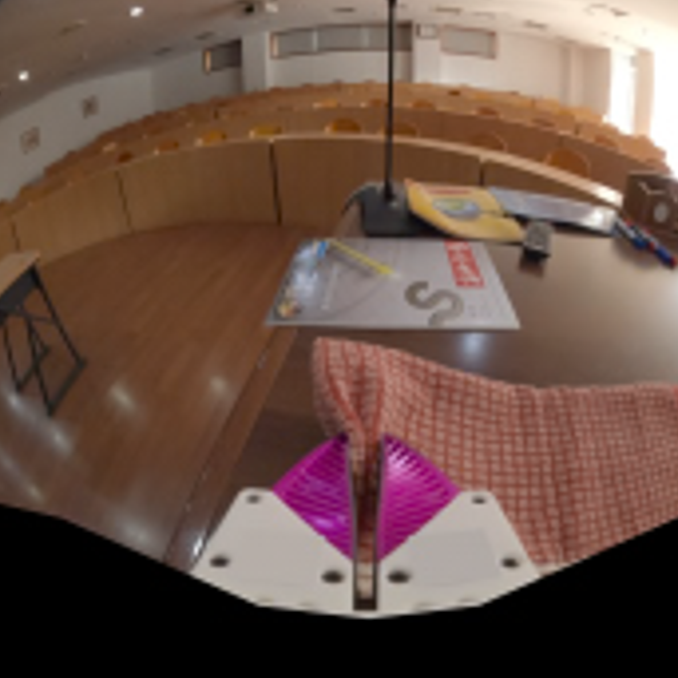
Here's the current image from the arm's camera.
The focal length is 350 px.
Input: Camera distance of the red-and-white checked towel @ 521,442 in m?
Output: 0.229 metres.
Input: Is it the spot at pixel 227,477 or the spot at pixel 116,485 that's farther from the camera?
Output: The spot at pixel 116,485.
Input: Give me the depth of the spot at pixel 235,251. Give it in m.
Output: 2.539 metres.
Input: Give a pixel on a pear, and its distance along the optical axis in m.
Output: Not in the image.
